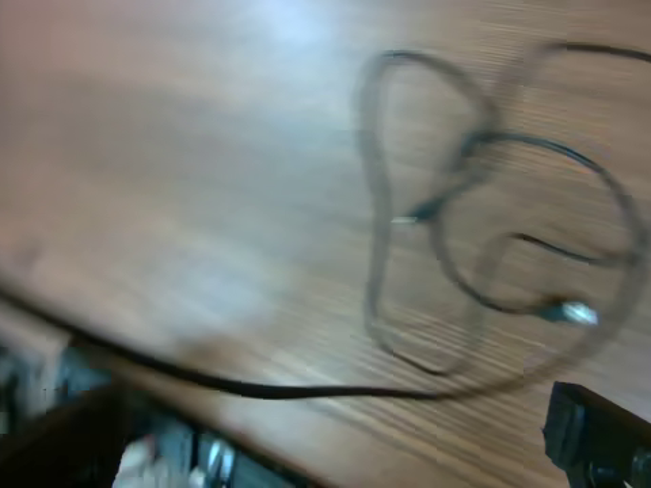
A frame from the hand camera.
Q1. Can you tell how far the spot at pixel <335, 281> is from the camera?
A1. 385 millimeters

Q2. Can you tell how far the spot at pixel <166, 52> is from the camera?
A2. 415 millimeters

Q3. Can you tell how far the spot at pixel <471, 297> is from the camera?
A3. 330 millimeters

